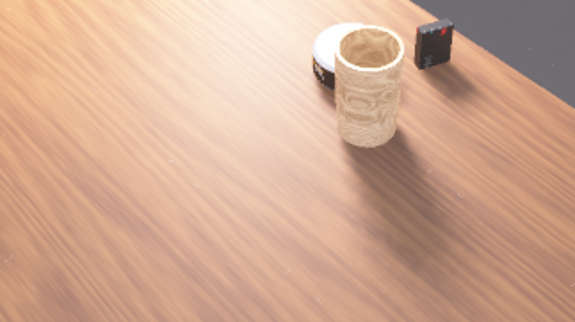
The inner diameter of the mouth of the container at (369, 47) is 6 cm.
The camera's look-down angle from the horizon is 47°.
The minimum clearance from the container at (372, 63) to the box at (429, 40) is 7 cm.
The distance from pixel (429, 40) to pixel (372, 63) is 9 cm.
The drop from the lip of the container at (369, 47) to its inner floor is 11 cm.
